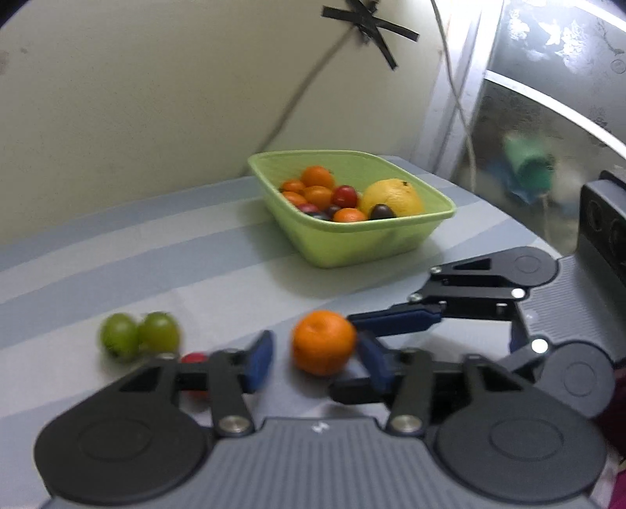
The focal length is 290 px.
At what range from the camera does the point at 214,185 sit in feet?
1.159

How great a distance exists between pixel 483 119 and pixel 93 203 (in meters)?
0.736

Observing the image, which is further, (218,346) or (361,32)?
(361,32)

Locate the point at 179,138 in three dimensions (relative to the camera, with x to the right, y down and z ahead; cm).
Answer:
(-17.1, -15.8, 30.1)

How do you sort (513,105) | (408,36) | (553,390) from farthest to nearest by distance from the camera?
(513,105) > (408,36) > (553,390)

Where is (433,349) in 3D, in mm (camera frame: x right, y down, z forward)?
(82, 58, 193)

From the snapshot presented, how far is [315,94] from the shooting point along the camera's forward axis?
381mm

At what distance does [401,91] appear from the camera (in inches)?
18.87

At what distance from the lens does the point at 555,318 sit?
0.111 meters

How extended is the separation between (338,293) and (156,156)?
272mm

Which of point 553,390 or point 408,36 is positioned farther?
point 408,36

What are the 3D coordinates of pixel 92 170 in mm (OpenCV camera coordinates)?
(-260, -112, 246)

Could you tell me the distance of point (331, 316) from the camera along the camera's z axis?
159 mm

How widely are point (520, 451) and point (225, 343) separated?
0.167 meters

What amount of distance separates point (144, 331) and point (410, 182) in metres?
0.301

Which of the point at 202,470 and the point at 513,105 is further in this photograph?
the point at 513,105

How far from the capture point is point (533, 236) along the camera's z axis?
39.6 cm

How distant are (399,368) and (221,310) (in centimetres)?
13.6

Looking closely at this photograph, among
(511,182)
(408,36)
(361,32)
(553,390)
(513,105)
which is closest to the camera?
(553,390)

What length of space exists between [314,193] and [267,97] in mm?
176

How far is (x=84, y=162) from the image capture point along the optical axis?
233mm

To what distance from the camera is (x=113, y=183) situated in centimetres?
27.3

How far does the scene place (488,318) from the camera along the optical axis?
14.9 centimetres
